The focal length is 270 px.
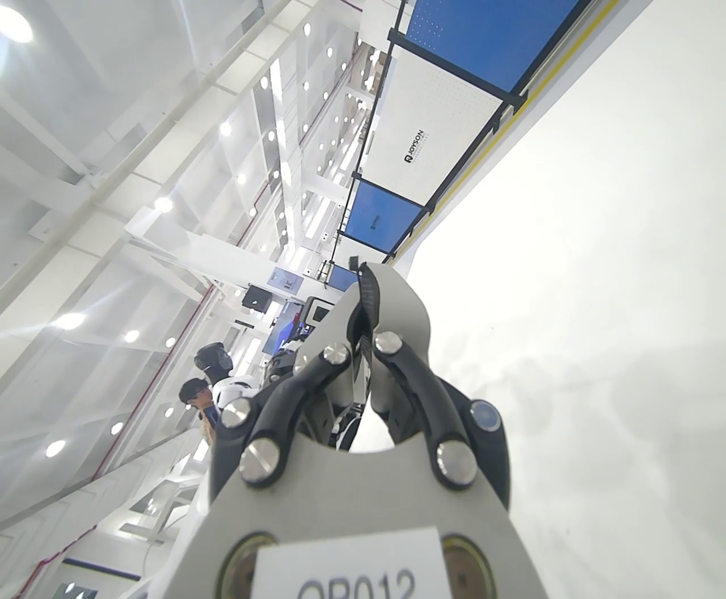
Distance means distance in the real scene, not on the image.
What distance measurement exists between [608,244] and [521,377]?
0.120 metres

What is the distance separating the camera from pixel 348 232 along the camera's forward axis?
13.565 ft

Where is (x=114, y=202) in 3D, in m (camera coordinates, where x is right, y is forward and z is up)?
(-4.984, 4.970, 1.659)

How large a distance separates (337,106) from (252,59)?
2.470 m

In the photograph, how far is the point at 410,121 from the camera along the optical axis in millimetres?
2329

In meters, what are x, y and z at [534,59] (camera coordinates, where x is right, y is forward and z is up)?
(1.135, 1.730, 1.536)

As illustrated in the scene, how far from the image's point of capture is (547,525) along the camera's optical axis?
0.499 feet

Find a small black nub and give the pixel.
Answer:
(355, 262)

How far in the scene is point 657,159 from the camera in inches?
7.03

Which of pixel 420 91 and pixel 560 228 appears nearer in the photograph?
pixel 560 228

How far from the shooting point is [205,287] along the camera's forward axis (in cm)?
703.3

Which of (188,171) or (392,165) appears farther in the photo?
(188,171)

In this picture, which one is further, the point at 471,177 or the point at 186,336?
the point at 186,336

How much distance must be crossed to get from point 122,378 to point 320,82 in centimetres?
939.9

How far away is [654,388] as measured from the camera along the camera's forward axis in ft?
0.435

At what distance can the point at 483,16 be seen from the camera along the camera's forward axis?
162.5 cm

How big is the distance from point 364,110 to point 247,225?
4.914 meters

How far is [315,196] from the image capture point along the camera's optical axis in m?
7.630
